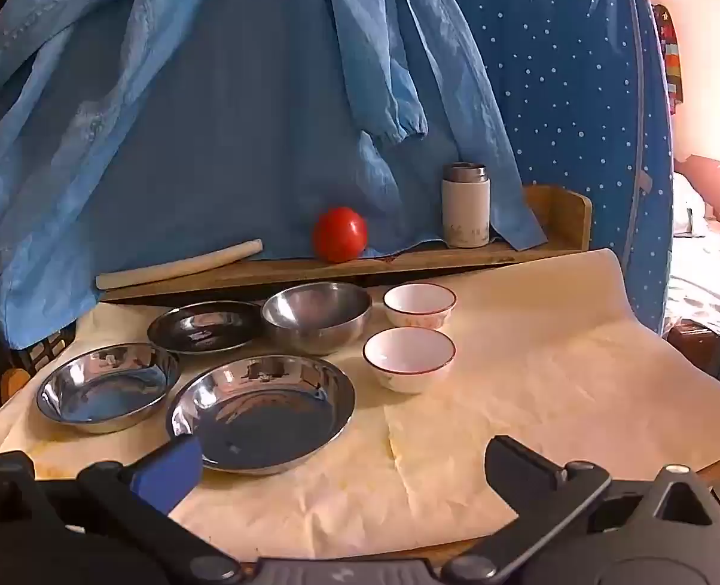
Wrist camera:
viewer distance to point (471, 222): 58 cm
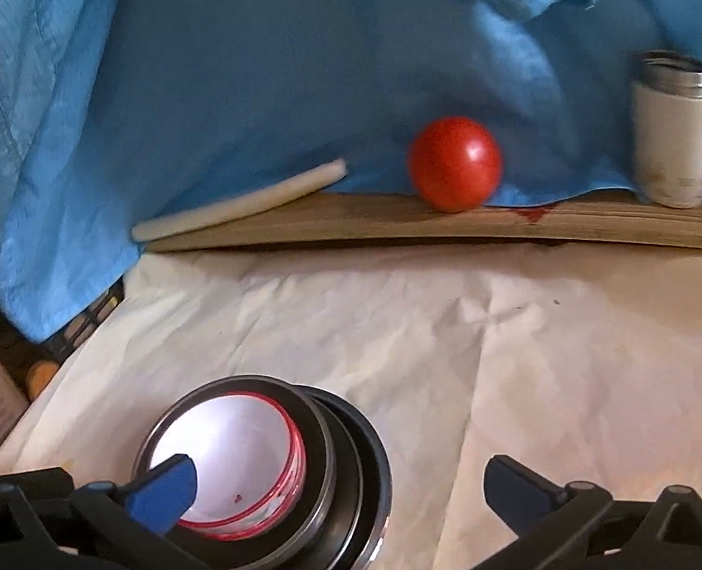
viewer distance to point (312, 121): 41 cm
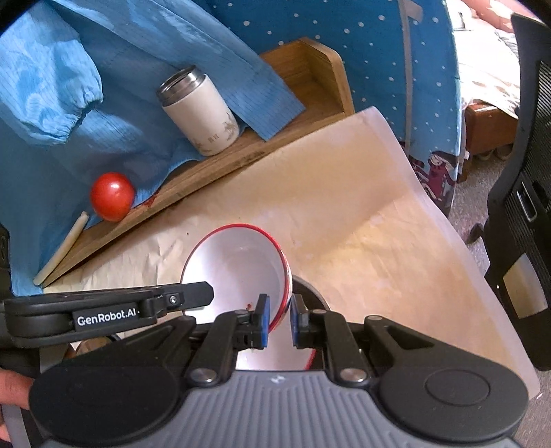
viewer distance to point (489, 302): 16 cm
